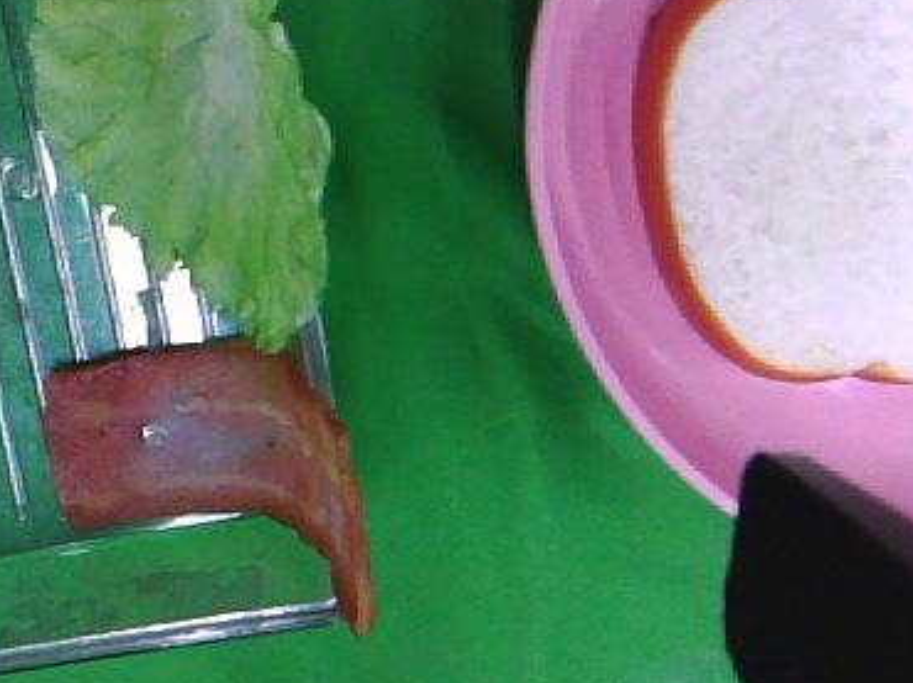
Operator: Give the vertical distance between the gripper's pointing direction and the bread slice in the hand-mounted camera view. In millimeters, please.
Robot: Looks like 4 millimetres up.
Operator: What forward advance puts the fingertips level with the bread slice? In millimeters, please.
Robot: Approximately 154 millimetres.
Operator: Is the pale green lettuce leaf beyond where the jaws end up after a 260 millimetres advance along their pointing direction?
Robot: No
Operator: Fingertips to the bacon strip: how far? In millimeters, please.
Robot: 179 millimetres, roughly.
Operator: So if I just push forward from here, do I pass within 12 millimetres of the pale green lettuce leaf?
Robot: No
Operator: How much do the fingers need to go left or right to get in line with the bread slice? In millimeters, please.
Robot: Roughly 126 millimetres right.
